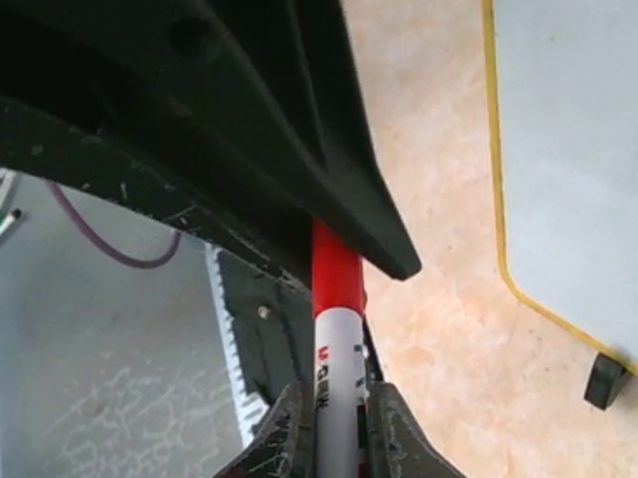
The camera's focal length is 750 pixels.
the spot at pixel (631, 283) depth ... 33.0 cm
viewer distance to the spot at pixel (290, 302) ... 56.8 cm
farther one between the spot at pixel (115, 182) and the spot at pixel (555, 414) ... the spot at pixel (555, 414)
